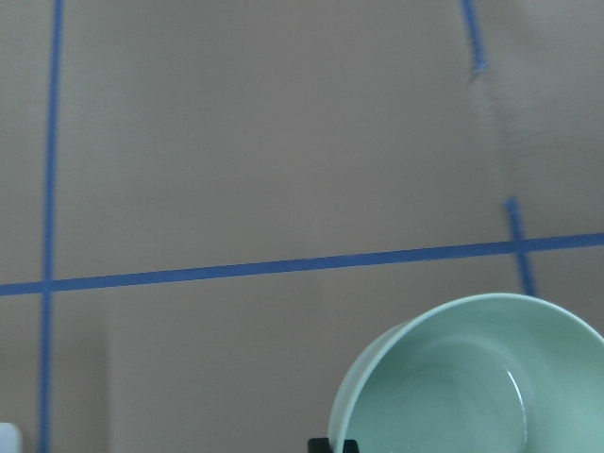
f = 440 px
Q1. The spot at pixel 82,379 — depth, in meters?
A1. Depth: 0.362 meters.

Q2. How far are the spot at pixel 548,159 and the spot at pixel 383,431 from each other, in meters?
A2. They're about 0.265 meters apart.

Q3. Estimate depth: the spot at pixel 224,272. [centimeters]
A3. The spot at pixel 224,272 sits about 36.9 centimeters away.

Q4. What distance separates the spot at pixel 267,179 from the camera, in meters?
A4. Its depth is about 0.381 meters.

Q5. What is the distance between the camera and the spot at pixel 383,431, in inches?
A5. It's about 8.5 inches away.

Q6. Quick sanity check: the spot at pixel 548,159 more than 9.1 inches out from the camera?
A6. yep

